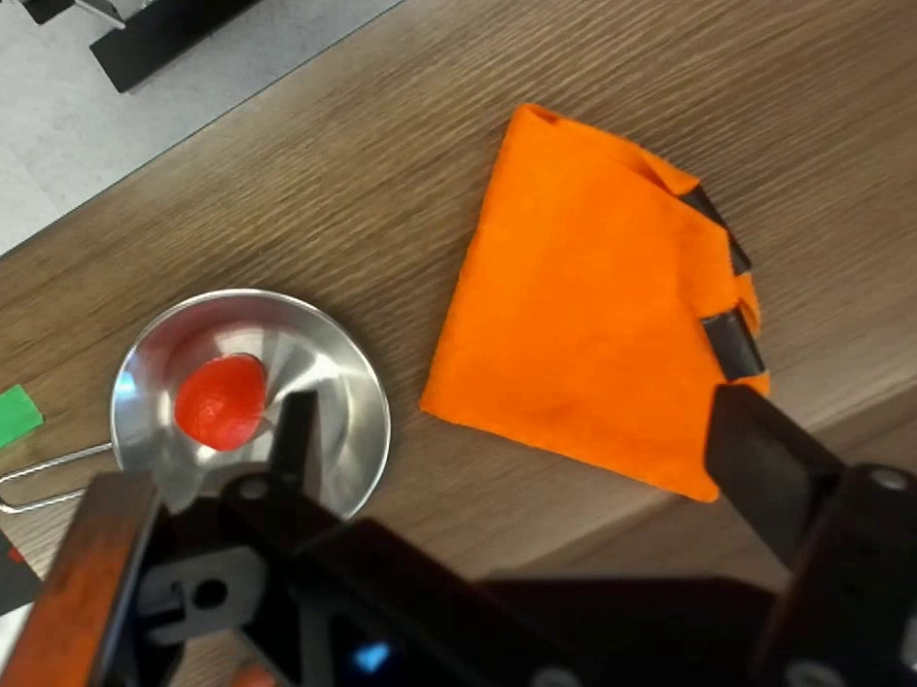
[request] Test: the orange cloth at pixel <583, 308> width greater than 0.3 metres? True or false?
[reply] false
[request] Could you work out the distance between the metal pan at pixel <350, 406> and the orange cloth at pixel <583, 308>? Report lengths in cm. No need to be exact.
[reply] 13
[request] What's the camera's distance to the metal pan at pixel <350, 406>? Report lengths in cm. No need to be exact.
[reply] 38
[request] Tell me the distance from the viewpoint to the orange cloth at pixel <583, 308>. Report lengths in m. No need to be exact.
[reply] 0.36
